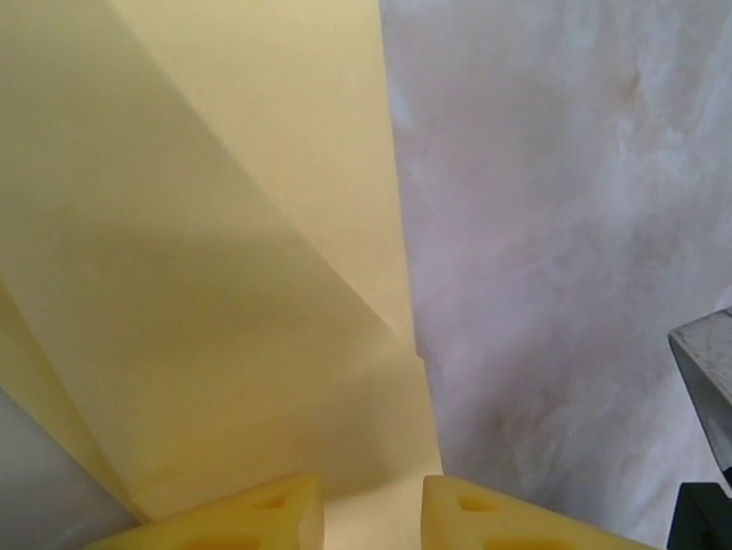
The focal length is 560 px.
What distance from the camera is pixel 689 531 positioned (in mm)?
110

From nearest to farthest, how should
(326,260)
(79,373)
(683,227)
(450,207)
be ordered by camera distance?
(79,373), (326,260), (450,207), (683,227)

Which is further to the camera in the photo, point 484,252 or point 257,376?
point 484,252

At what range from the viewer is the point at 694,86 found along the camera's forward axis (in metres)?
0.170

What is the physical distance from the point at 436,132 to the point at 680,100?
10.7 centimetres

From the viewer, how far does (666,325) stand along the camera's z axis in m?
0.183

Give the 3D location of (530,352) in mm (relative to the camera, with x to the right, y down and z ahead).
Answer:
(39, 19, 132)

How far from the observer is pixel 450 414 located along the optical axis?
0.115 m

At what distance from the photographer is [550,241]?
130mm

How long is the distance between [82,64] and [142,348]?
3.4 centimetres

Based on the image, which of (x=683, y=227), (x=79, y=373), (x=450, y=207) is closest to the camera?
(x=79, y=373)

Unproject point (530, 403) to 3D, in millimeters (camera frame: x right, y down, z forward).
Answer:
(41, 32, 135)

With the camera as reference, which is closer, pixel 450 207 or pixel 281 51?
pixel 281 51

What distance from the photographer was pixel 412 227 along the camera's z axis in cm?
10.1

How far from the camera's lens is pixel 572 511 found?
0.519 feet

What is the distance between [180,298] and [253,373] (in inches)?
0.63

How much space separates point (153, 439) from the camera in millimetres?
72

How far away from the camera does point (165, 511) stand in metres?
0.075

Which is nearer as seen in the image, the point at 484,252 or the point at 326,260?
the point at 326,260

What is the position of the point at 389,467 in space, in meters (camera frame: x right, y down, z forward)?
(0.004, 0.036, 0.101)

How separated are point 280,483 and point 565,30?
4.32 inches

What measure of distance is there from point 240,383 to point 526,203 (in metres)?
0.075
